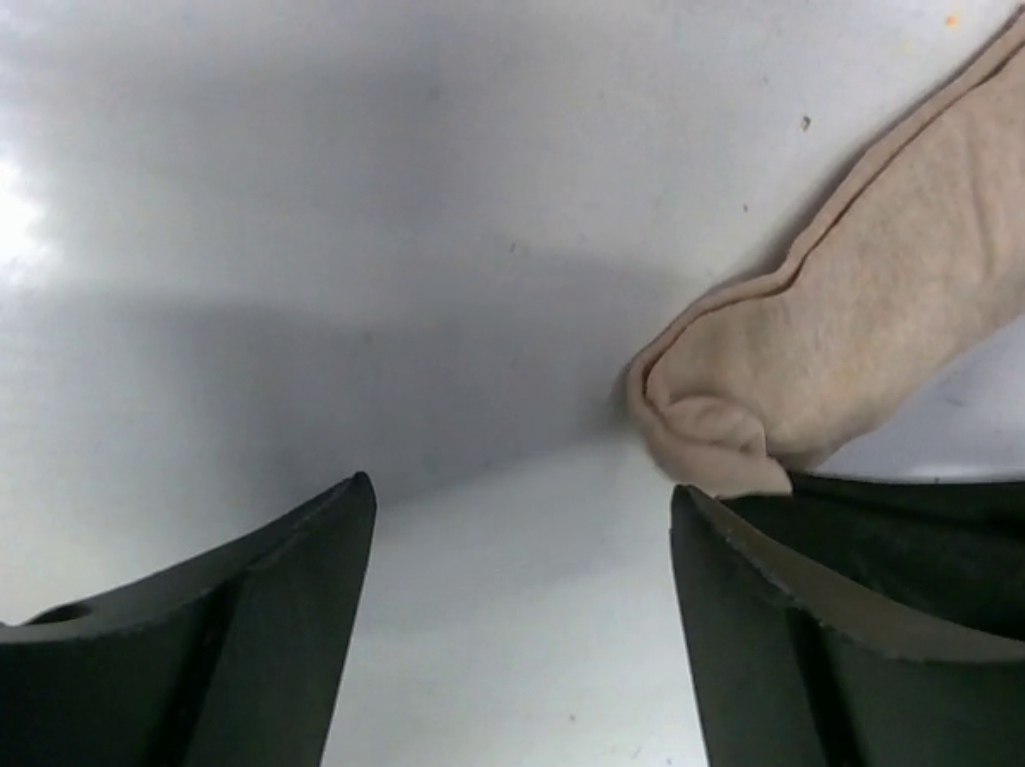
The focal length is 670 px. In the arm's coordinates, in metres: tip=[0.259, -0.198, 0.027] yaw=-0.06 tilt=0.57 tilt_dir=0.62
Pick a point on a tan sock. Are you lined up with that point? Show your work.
Tan sock: at (964, 218)
Spot straight below the gripper: (485, 448)
Offset right in the picture: about 0.132 m
Offset up in the picture: about 0.047 m
Picture right, in the arm's axes = (cos(yaw), sin(yaw)) = (cos(-0.06), sin(-0.06)) = (0.998, -0.060)
Picture up, in the arm's axes = (-sin(yaw), cos(yaw)) = (0.060, 0.998)
Move = offset right * picture right + offset up * picture up = 0.132 * (0.998, -0.060) + 0.047 * (0.060, 0.998) = (0.135, 0.039) m
New position = tip + move = (0.259, -0.198) + (0.135, 0.039) = (0.394, -0.159) m
Distance to move = sqrt(0.135^2 + 0.039^2) = 0.141 m
Lined up (within 0.02 m)? 0.141 >= 0.02, so no
